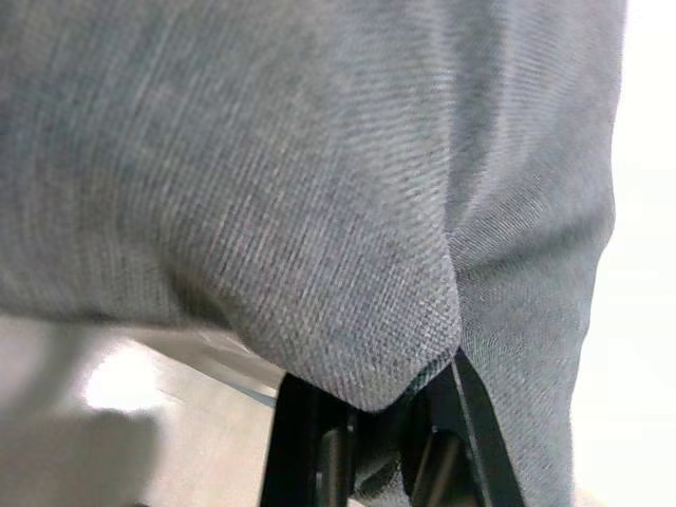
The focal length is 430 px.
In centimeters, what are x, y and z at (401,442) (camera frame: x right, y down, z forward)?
(1.1, 3.4, 7.6)

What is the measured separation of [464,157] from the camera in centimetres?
8.5

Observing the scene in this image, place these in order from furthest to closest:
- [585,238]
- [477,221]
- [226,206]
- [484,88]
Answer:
[585,238], [477,221], [484,88], [226,206]

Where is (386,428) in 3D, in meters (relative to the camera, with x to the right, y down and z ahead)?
(0.008, 0.030, 0.074)

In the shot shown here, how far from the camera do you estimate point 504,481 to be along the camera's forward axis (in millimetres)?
63

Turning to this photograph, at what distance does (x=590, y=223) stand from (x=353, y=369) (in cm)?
10.4

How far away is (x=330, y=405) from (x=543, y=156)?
88mm

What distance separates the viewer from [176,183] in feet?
0.184

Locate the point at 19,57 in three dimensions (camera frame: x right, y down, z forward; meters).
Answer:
(-0.045, -0.027, 0.059)

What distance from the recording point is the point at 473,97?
80 millimetres

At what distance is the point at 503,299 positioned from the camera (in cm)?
11.1

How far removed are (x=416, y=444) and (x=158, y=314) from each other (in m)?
0.047

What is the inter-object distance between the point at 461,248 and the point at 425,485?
0.185ft

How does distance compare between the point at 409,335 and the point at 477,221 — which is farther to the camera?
the point at 477,221

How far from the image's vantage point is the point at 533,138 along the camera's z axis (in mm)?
107

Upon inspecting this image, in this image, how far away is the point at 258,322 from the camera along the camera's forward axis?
0.061m

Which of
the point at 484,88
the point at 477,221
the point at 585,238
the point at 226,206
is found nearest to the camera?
the point at 226,206

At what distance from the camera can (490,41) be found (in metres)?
0.080

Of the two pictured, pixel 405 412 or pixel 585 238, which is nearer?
pixel 405 412

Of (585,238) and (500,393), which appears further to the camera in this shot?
(585,238)

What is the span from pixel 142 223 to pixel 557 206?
0.108m

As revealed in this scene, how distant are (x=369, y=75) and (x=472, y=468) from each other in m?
0.059

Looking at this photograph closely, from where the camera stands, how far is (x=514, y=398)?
107mm
